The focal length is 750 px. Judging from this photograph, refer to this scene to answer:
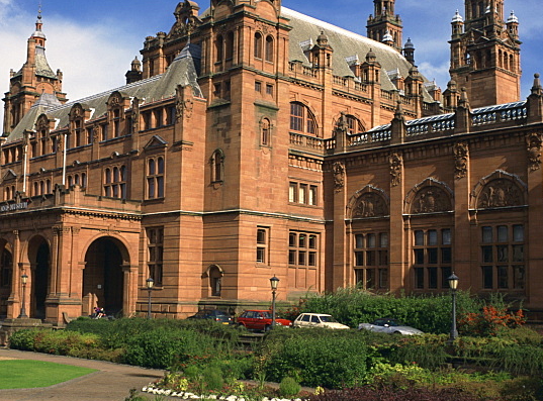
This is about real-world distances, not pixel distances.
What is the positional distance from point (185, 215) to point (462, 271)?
17160mm

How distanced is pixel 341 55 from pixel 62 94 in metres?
28.8

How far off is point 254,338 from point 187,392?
9227mm

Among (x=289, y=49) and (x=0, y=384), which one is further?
(x=289, y=49)

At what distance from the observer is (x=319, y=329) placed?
30079mm

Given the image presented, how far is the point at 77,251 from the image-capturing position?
1868 inches

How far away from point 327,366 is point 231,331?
8993 millimetres

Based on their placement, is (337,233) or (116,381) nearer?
(116,381)

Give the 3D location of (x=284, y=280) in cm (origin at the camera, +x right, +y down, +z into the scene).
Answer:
(81, 505, 4732)

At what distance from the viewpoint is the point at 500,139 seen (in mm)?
40702

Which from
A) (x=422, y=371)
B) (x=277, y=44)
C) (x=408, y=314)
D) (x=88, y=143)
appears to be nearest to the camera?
(x=422, y=371)

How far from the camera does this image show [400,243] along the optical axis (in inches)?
1764

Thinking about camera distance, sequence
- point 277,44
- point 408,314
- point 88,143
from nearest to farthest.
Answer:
point 408,314 → point 277,44 → point 88,143

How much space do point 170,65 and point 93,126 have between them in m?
7.94

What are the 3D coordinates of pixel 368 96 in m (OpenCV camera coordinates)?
(7.24, -7.81, 56.69)

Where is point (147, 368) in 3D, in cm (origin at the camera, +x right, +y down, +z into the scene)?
(-518, 698, 3077)

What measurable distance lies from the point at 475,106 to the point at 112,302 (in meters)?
31.3

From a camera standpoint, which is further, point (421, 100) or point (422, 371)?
point (421, 100)

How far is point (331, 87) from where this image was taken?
53273 millimetres

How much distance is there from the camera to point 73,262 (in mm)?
47124

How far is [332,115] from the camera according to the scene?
53.1m

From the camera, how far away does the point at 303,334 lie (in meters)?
27.9

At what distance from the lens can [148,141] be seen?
166ft
